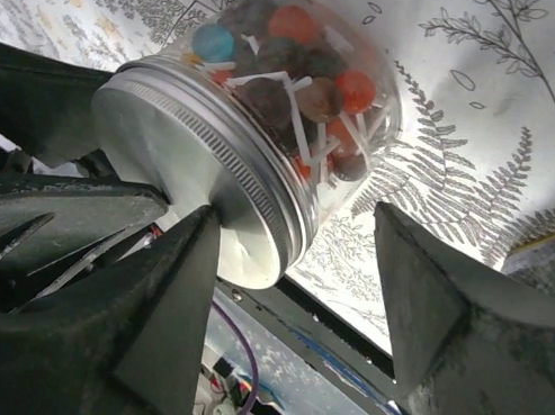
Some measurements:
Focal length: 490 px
Is the width of the jar larger than 0.03 metres? Yes.
In this wrist photo, which way must the round lid be shifted sideways to sit at the horizontal centre? Right.
How far should the jar at 247,119 move left/right, up/down and forward/back, in the camera's frame, to reach where the round lid at 184,144 is? Left 0.017 metres; down 0.006 metres; forward 0.003 metres.
